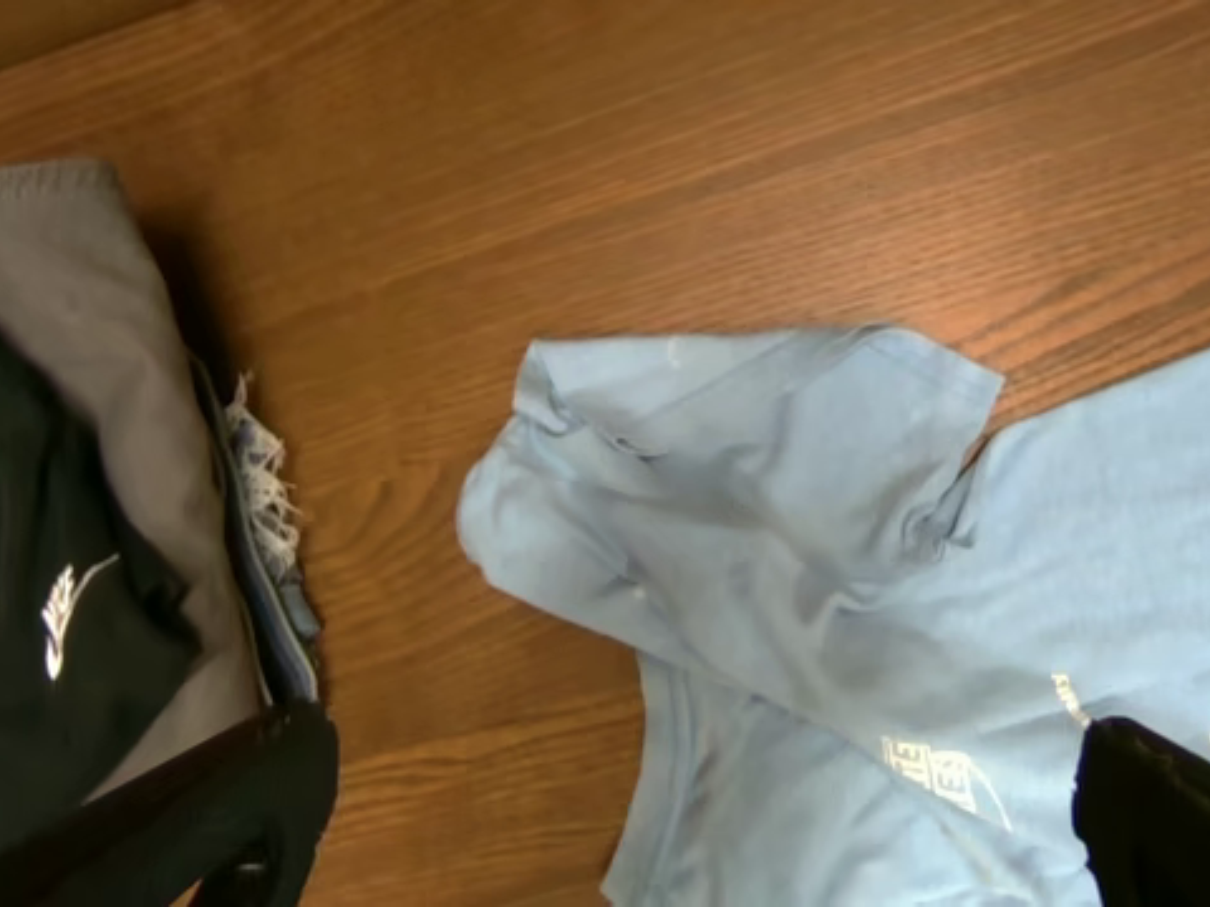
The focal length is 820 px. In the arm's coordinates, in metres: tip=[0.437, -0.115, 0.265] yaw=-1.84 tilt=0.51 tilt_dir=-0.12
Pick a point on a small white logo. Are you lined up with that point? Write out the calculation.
Small white logo: pixel (59, 616)
Going straight down, the gripper lands at: (758, 561)
Error right in the image ≈ -0.241 m
Error up in the image ≈ -0.016 m
Image right, in the arm's axes = (cos(yaw), sin(yaw)) = (cos(-1.84), sin(-1.84)) = (-0.266, -0.964)
Image up, in the arm's axes = (-sin(yaw), cos(yaw)) = (0.964, -0.266)
Move = error right × image right + error up × image up = -0.241 × (-0.266, -0.964) + (-0.016) × (0.964, -0.266) = (0.049, 0.237) m
Target = tip + move = (0.437, -0.115) + (0.049, 0.237) = (0.486, 0.122) m
Distance to move = √(0.049² + 0.237²) = 0.242 m
Lined up (within 0.02 m)? 0.242 ≥ 0.02, so no
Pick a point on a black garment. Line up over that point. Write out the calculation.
Black garment: pixel (6, 628)
Going straight down, the gripper lands at: (758, 561)
Error right in the image ≈ -0.262 m
Error up in the image ≈ -0.020 m
Image right, in the arm's axes = (cos(yaw), sin(yaw)) = (cos(-1.84), sin(-1.84)) = (-0.266, -0.964)
Image up, in the arm's axes = (-sin(yaw), cos(yaw)) = (0.964, -0.266)
Move = error right × image right + error up × image up = -0.262 × (-0.266, -0.964) + (-0.020) × (0.964, -0.266) = (0.050, 0.258) m
Target = tip + move = (0.437, -0.115) + (0.050, 0.258) = (0.487, 0.143) m
Distance to move = √(0.050² + 0.258²) = 0.263 m
Lined up already (within 0.02 m)? 0.263 ≥ 0.02, so no
